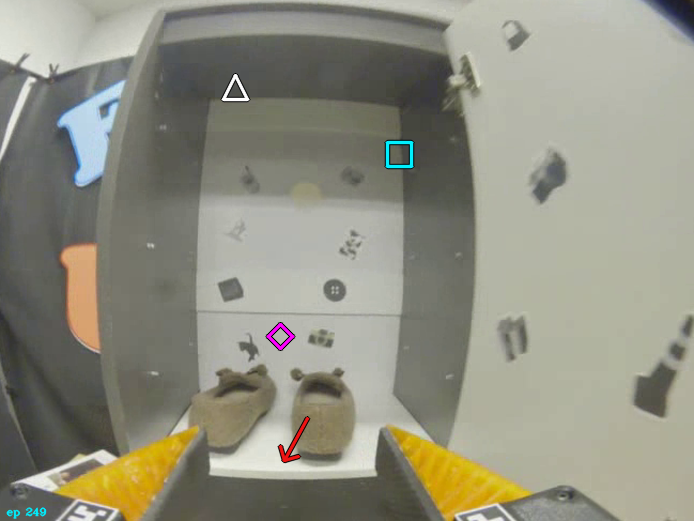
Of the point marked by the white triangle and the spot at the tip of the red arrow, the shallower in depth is the spot at the tip of the red arrow.
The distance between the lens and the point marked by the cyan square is 63.3 cm.
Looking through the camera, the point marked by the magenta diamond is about 56.8 cm away.
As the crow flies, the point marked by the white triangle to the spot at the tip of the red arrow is 65.4 cm.
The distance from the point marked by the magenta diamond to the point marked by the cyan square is 43.7 cm.
